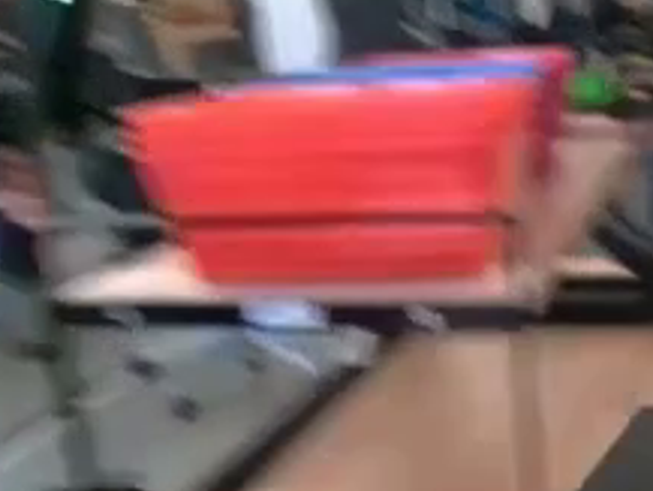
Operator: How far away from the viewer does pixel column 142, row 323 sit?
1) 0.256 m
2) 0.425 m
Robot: 2)
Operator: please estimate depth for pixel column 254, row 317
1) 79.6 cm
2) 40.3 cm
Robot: 2)
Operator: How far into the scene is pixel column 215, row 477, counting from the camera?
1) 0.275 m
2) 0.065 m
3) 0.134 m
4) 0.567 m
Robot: 4)
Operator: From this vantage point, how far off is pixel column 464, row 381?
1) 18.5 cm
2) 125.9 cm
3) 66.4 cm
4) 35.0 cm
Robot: 3)
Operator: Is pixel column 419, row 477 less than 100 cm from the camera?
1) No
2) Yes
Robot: 2)
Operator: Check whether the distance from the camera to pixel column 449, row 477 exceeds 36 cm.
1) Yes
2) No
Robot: 1)
